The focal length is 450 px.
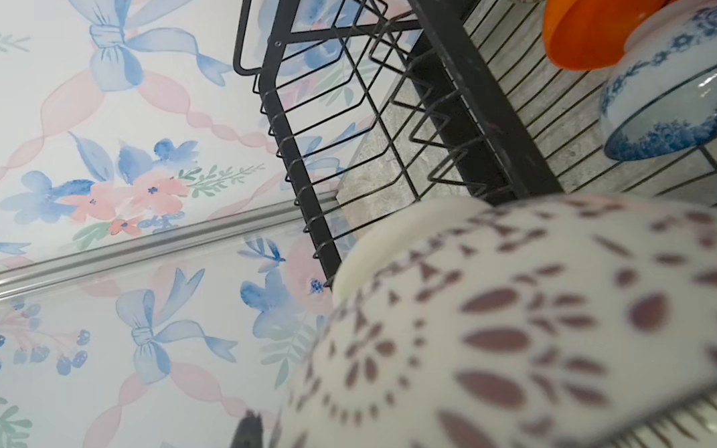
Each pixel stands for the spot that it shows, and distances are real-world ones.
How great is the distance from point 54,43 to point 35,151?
0.499 feet

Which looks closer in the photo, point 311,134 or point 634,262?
point 634,262

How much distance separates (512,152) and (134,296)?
67.0cm

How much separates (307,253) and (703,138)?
1.974ft

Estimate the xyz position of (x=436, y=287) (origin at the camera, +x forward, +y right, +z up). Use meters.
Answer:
(0.073, 0.011, -0.009)

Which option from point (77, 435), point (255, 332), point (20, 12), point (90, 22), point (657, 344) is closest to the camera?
point (657, 344)

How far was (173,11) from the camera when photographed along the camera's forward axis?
1.322 ft

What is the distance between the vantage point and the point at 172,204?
0.671 m

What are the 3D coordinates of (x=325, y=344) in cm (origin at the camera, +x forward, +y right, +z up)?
(8.2, -0.7, -2.0)

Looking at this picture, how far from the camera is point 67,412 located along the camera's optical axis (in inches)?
23.07

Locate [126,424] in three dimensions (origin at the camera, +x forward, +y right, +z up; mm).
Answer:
(608, -329, -266)

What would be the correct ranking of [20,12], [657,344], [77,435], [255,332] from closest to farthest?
[657,344] < [20,12] < [77,435] < [255,332]

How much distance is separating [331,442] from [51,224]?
66.7 cm

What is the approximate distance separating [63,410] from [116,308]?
0.148 m

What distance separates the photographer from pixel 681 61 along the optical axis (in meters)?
0.254

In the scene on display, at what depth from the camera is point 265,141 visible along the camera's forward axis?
0.648 metres

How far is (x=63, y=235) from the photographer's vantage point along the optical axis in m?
0.604

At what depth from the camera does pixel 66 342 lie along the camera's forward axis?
623 mm

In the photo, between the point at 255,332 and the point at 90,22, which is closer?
the point at 90,22

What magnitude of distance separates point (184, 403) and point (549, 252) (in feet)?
2.263

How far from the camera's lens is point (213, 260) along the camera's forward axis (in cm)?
76.5

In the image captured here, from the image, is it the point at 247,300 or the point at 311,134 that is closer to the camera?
the point at 311,134

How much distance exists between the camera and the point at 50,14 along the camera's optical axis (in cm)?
34.6
